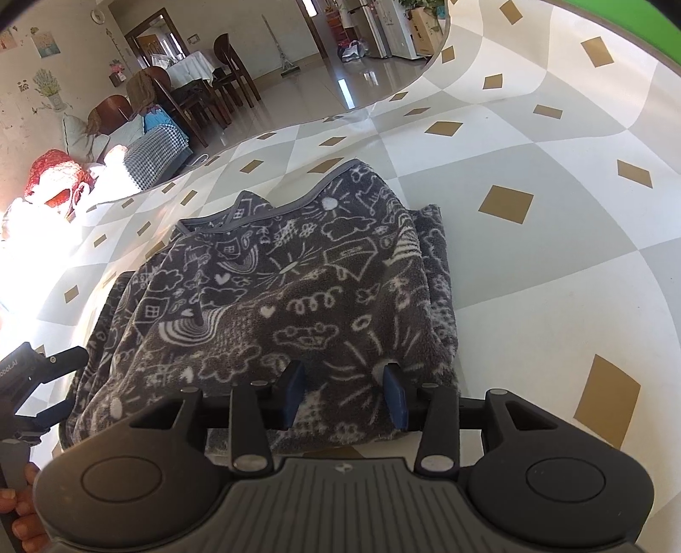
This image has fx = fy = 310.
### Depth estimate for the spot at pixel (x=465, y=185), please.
Approximately 280 millimeters.

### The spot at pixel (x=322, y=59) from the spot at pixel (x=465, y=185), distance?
Roughly 4415 millimeters in a straight line.

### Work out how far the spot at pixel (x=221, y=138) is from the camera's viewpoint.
Depth: 2046 millimeters.

